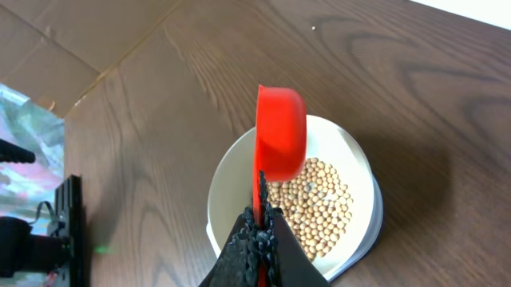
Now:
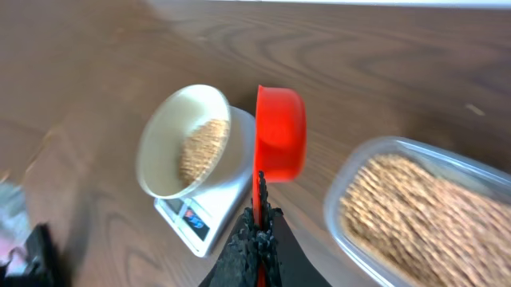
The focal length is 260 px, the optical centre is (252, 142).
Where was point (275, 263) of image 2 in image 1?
on the gripper
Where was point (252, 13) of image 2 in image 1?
[394, 16]
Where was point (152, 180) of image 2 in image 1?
[222, 221]
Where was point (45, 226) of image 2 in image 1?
[79, 179]
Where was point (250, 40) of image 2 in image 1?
[383, 53]
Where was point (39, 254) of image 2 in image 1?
[66, 213]
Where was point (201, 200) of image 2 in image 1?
hidden
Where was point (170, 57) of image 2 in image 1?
[261, 35]
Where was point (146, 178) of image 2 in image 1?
[215, 216]
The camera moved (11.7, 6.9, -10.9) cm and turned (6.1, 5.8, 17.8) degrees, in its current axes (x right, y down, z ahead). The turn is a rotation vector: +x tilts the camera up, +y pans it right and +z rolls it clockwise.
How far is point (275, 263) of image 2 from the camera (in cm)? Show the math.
In image 1: it moves with the camera, so can't triangulate
Depth by eye ≈ 6.5 cm
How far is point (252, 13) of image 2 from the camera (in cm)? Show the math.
In image 1: (394, 16)
Lens distortion: small
With the camera's turn undone = (394, 16) rotated by (-6.1, -5.8, -17.8) degrees = (319, 23)
Shift in x = 319 - 252 = 67 px
Pixels from centre = 319 - 252 = 67 px
Depth = (focal length × move right - pixels from centre × move ahead) / shift = (260 × 11.7 - 67 × (-10.9)) / 67 = (3042 - (-730.3)) / 67 = 3772.3 / 67 = 56.3 cm
